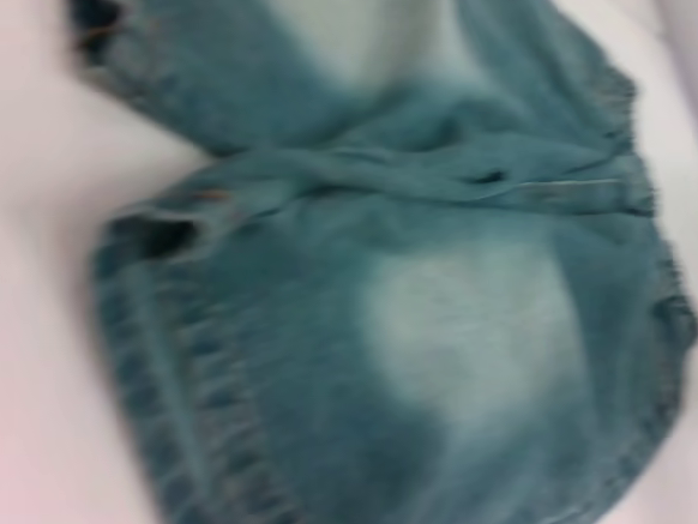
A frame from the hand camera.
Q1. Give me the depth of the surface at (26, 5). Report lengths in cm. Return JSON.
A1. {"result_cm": 22}

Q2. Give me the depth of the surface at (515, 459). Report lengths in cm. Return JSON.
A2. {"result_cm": 35}

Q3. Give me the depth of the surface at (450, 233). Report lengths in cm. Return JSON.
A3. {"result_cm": 34}

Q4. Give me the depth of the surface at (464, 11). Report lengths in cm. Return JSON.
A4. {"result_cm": 45}

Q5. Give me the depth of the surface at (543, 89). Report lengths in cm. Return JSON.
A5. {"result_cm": 51}

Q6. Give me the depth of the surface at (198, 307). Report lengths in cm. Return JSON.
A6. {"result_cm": 23}

